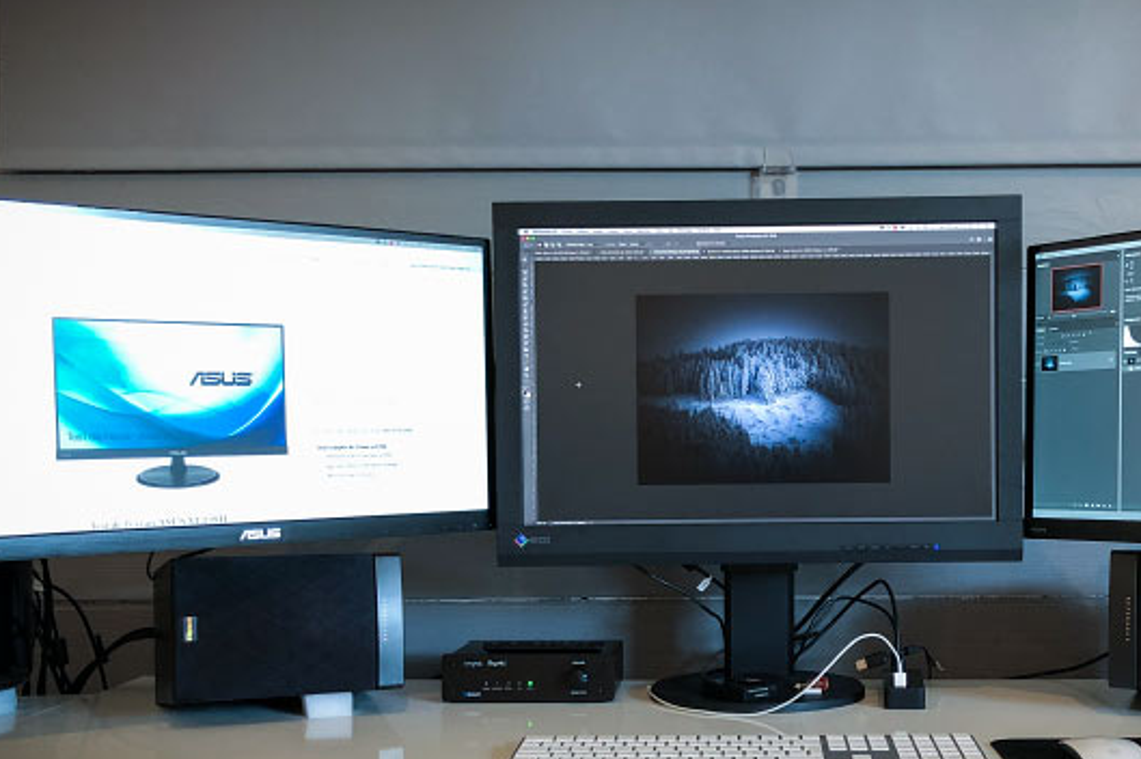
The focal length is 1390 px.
Q: How about the center monitor at 760,399, does it exceed 1 foot across? Answer yes or no.
A: yes
Q: Out of the white keyboard and the center monitor at 760,399, which is closer in?
A: the white keyboard
Q: I want to know how far the left-hand monitor at 208,382 is from the camera. Measure in feet.
A: 4.5 feet
Q: How far is it from the white keyboard at 755,757 over to the left-hand monitor at 208,382? Measure in feet.
A: 2.2 feet
